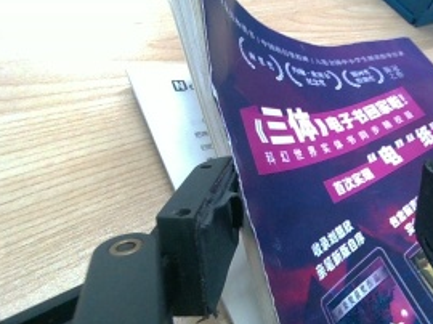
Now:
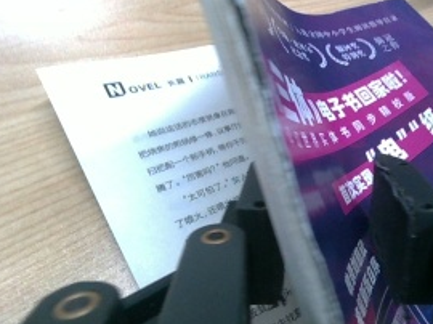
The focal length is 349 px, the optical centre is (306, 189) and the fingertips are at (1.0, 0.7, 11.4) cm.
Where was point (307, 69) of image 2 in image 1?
[321, 93]
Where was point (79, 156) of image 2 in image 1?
[151, 130]
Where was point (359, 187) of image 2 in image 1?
[357, 181]
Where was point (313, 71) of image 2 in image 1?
[328, 93]
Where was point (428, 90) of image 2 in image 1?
[425, 112]
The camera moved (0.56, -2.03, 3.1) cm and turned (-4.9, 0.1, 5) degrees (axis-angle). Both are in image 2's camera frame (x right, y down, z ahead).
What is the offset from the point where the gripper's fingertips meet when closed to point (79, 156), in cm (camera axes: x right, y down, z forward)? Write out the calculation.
Same point in image 1: (151, 130)
Lens distortion: small
Without the rotation = (151, 130) rotated by (4.9, -0.1, -5) degrees = (142, 113)
Disparity in x = 142 - 79 = 63 px
Pixels from centre = 142 - 306 = -164 px
Depth = (focal length * move right - pixels from centre * move ahead) / disparity = (349 * 0.56 - (-164) * 3.1) / 63 = (195.44 - (-508.4)) / 63 = 703.84 / 63 = 11.2 cm
Right of the camera = (x - centre x) * depth / focal length = (79 - 306) * 11.2 / 349 = -7.3 cm
Down from the camera = (y - centre y) * depth / focal length = (156 - 189) * 11.2 / 349 = -1.1 cm
Offset = (right, down, depth) - fingertips = (-7.3, -1.1, 11.2) - (1.0, 0.7, 11.4) = (-8.3, -1.8, -0.2) cm
Between the fingers? no
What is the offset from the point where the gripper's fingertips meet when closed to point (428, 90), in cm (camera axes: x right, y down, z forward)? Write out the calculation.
Same point in image 1: (425, 112)
Lens distortion: small
Without the rotation = (425, 112) rotated by (4.9, -0.1, -5) degrees = (419, 70)
Disparity in y = 70 - 90 = -20 px
Pixels from centre = 70 - 189 = -119 px
Depth = (focal length * move down - pixels from centre * move ahead) / disparity = (349 * (-2.03) - (-119) * 3.1) / (-20) = (-708.47 - (-368.9)) / (-20) = -339.57 / (-20) = 17.0 cm
Right of the camera = (x - centre x) * depth / focal length = (428 - 306) * 17.0 / 349 = 5.9 cm
Down from the camera = (y - centre y) * depth / focal length = (90 - 189) * 17.0 / 349 = -4.8 cm
Offset = (right, down, depth) - fingertips = (5.9, -4.8, 17.0) - (1.0, 0.7, 11.4) = (4.9, -5.5, 5.6) cm
Between the fingers? no
